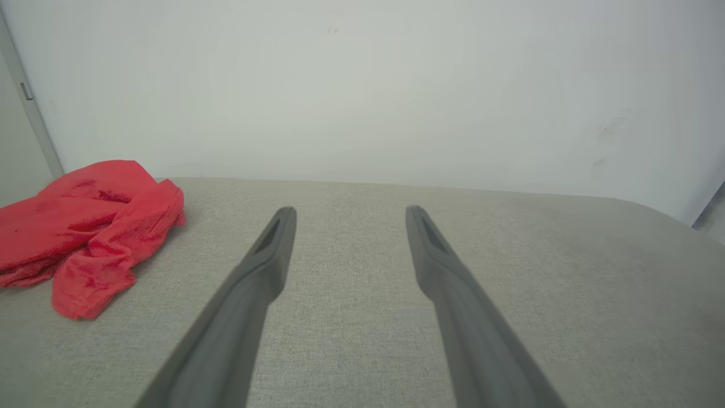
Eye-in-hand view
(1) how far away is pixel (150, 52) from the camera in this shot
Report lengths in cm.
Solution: 54.1 cm
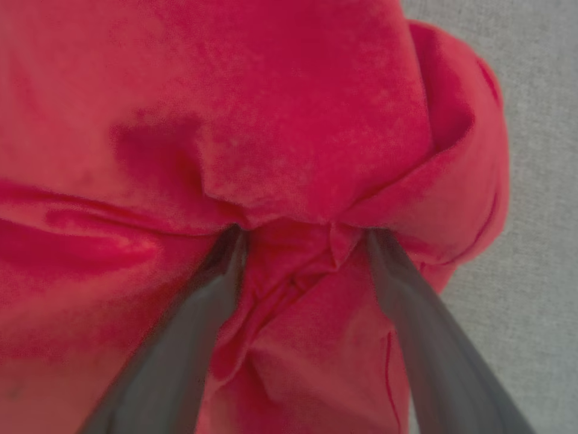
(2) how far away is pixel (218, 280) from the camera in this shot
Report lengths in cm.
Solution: 8.1 cm
